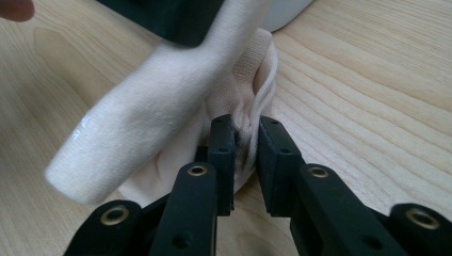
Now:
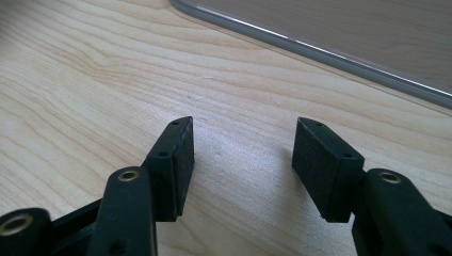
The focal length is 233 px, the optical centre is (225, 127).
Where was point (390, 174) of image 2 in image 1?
on the gripper
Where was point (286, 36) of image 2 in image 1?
out of view
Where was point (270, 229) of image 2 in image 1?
out of view
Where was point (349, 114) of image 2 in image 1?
out of view
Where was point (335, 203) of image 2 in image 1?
on the gripper
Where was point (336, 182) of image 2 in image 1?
on the gripper
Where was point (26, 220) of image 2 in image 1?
on the gripper
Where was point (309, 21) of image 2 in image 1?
out of view
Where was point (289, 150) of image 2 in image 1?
moved
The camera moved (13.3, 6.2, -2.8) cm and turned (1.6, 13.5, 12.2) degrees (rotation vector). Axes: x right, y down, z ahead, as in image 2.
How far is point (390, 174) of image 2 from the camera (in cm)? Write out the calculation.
Match in image 1: it moves with the camera, so can't triangulate
Depth ≈ 6.6 cm
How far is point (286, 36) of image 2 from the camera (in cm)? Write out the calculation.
Match in image 1: out of view, so can't triangulate
Depth ≈ 14.9 cm
